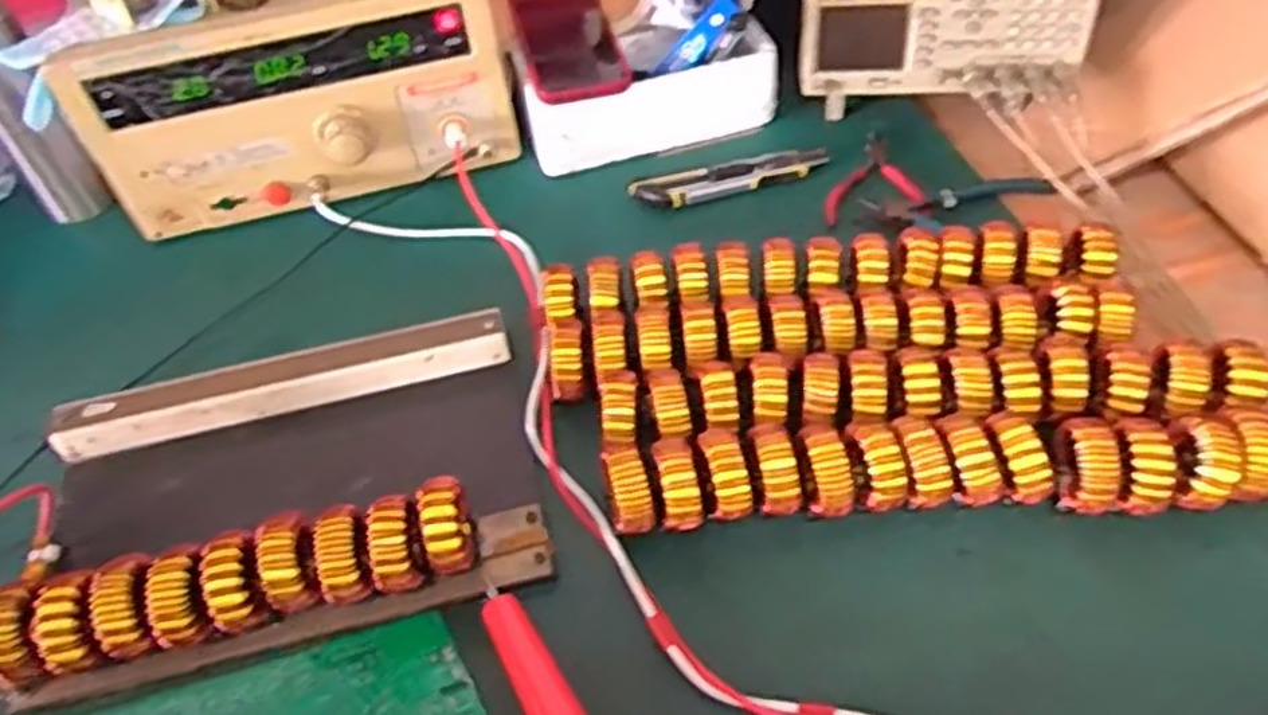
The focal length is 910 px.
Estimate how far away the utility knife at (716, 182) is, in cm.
74.3
